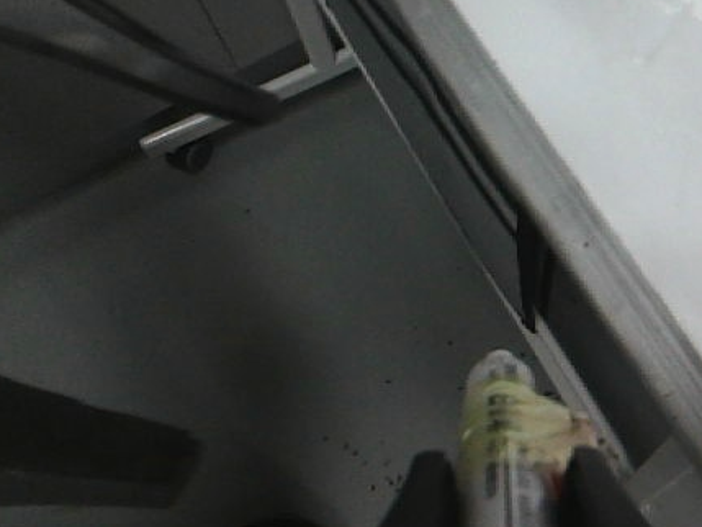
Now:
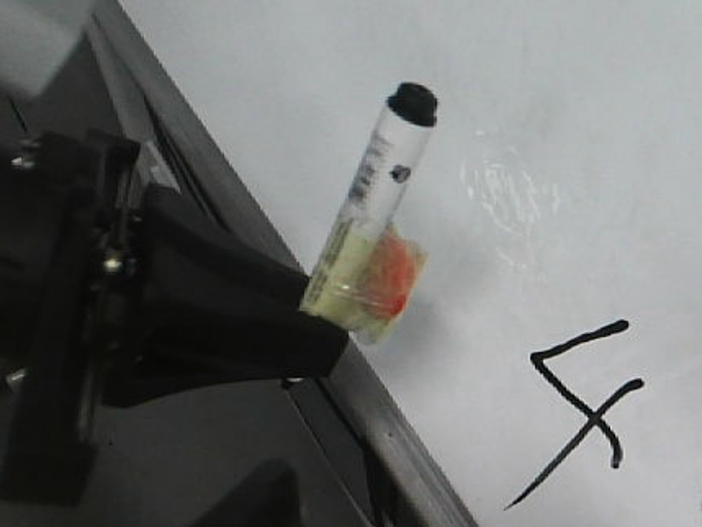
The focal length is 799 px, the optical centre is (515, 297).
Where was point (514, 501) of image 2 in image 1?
out of view
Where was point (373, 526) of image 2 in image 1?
[521, 317]
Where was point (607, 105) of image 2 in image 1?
out of view
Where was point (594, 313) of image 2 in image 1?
out of view
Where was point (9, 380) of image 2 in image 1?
moved
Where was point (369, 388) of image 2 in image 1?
[555, 179]
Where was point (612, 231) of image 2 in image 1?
out of view
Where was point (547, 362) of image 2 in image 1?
out of view
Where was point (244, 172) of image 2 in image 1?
out of view
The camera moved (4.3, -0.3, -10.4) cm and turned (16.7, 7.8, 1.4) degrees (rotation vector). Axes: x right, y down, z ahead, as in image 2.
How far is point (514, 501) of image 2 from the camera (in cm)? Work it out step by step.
Match in image 1: out of view, so can't triangulate
Depth by eye ≈ 31.6 cm
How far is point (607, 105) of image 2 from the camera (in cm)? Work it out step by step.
Match in image 1: out of view, so can't triangulate
Depth by eye ≈ 32.3 cm
